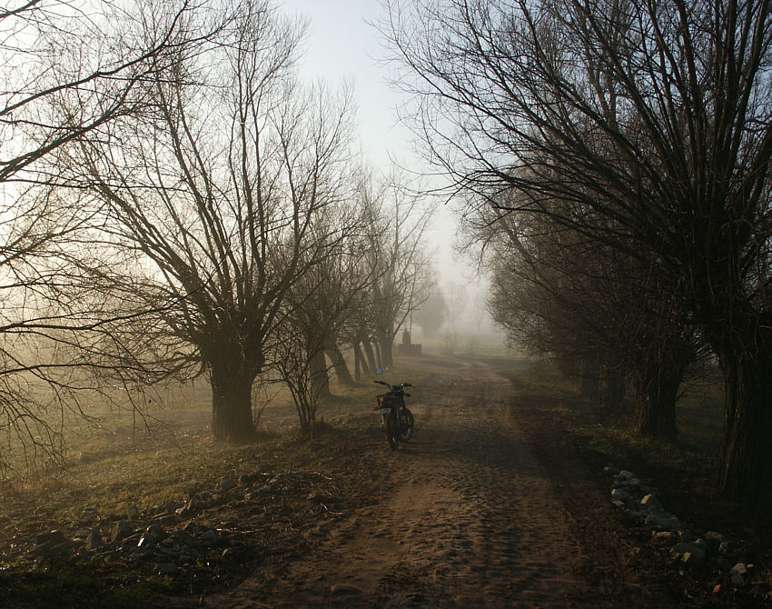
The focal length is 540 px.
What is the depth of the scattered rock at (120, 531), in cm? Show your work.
Edges: (120, 520), (120, 541)
Physical size ≈ 22.2 cm
Size in pixels = 541 - 520 = 21 px
Depth = focal length × physical size / size in pixels = 540 × 22.2 / 21 = 570.9 cm
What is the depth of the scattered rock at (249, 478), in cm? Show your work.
Edges: (239, 481), (260, 477)
Physical size ≈ 31.2 cm
Size in pixels = √((260 - 239)² + (481 - 477)²) = 21 px
Depth = focal length × physical size / size in pixels = 540 × 31.2 / 21 = 802.3 cm
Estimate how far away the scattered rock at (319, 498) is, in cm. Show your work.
Edges: (307, 495), (334, 499)
Physical size ≈ 36.0 cm
Size in pixels = √((334 - 307)² + (499 - 495)²) = 27 px
Depth = focal length × physical size / size in pixels = 540 × 36.0 / 27 = 720.0 cm
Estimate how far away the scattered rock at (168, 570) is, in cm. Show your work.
Edges: (154, 569), (178, 569)
Physical size ≈ 20.3 cm
Size in pixels = 178 - 154 = 24 px
Depth = focal length × physical size / size in pixels = 540 × 20.3 / 24 = 456.8 cm
